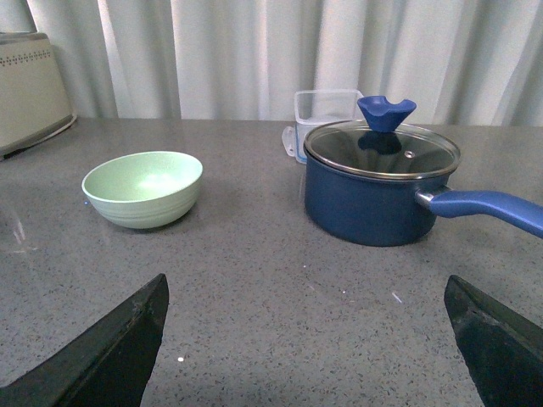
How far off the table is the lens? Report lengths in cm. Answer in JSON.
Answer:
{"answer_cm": 22.8}
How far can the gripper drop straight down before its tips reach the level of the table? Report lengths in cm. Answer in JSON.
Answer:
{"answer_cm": 15.7}
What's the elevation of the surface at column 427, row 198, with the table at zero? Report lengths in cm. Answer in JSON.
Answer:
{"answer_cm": 7.1}
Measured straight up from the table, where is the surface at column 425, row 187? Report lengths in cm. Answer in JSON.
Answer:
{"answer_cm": 7.7}
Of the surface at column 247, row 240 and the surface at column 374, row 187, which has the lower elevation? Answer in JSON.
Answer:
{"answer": "surface at column 247, row 240"}
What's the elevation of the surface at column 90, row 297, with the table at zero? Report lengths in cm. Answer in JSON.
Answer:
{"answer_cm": 0.0}
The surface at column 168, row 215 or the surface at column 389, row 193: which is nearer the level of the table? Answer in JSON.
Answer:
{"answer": "surface at column 168, row 215"}
